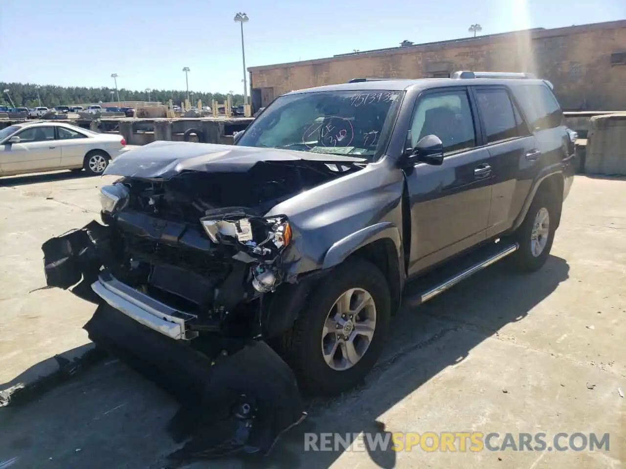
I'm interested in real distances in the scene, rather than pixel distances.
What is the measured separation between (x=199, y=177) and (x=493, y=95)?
10.1 ft

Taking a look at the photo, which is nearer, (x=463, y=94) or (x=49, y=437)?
(x=49, y=437)

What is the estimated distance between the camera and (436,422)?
9.84 ft

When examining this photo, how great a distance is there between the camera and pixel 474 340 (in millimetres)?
3996

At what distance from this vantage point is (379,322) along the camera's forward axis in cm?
337

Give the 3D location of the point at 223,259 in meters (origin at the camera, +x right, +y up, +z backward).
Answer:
(-0.53, -0.15, -2.93)

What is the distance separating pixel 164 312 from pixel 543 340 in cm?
296

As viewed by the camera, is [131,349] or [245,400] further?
[131,349]

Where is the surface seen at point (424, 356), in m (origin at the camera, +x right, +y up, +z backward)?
(0.84, -0.93, -3.77)

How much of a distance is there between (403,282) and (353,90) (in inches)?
65.4

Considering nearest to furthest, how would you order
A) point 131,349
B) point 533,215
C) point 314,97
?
point 131,349, point 314,97, point 533,215

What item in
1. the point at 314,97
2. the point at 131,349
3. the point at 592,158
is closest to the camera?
the point at 131,349

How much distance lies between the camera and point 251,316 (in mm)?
2721

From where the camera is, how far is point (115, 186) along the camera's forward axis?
3.79m

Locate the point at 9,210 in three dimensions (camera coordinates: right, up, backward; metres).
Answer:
(-5.65, 0.45, -9.24)

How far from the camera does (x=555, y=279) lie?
5.30 metres

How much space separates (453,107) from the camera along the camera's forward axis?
4.22 metres

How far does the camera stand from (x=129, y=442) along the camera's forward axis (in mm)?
2844

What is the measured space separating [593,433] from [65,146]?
44.4ft

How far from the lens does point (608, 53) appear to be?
2191cm

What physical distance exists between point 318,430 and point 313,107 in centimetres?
260

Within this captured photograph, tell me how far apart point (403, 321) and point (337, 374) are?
1400 mm

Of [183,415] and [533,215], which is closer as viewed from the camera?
[183,415]
